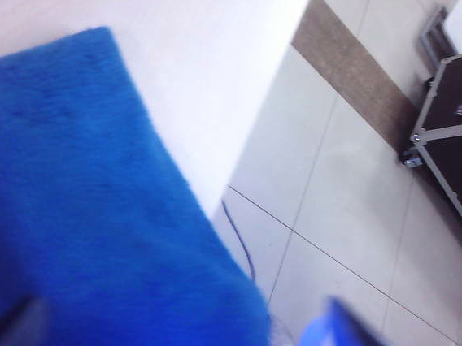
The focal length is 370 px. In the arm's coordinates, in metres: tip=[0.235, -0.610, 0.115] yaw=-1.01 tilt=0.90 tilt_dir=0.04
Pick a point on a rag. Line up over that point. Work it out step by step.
Rag: at (75, 216)
Spot straight below the gripper: (113, 279)
Gap right in the image ~ -0.016 m
Gap up in the image ~ 0.023 m
Image right, in the arm's axes = (cos(yaw), sin(yaw)) = (cos(-1.01), sin(-1.01)) = (0.532, -0.847)
Image up, in the arm's axes = (-sin(yaw), cos(yaw)) = (0.847, 0.532)
Move = gap right * image right + gap up * image up = -0.016 * (0.532, -0.847) + 0.023 * (0.847, 0.532) = (0.011, 0.026) m
Target = tip + move = (0.235, -0.610) + (0.011, 0.026) = (0.246, -0.584) m
Length of the move = sqrt(0.011**2 + 0.026**2) = 0.028 m
Lined up before the move (within 0.02 m)? 0.028 >= 0.02, so no
